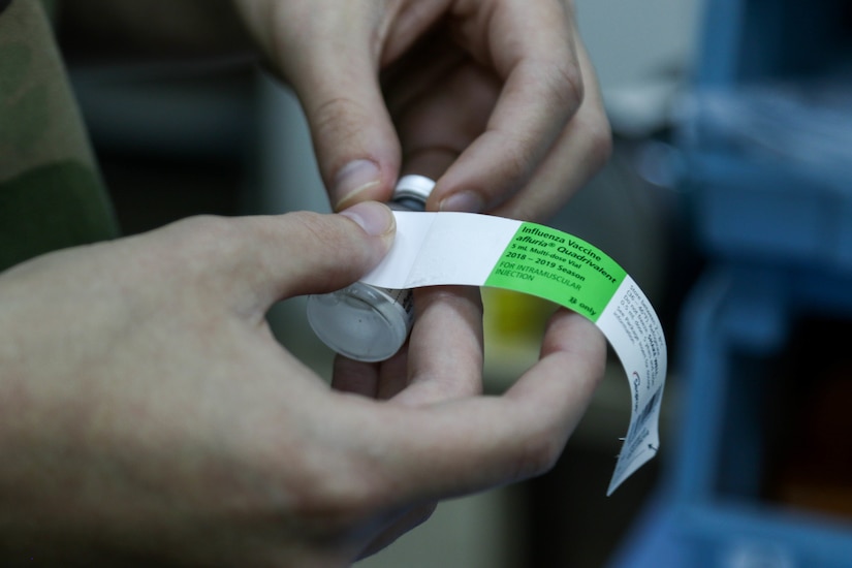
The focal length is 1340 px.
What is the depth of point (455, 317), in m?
0.302
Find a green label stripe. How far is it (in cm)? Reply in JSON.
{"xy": [558, 270], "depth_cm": 29.2}
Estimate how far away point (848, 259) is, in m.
0.416
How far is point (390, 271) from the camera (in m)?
0.303
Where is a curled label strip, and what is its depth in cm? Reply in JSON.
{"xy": [550, 282], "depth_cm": 29.1}
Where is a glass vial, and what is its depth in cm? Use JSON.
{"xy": [367, 304], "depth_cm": 30.2}
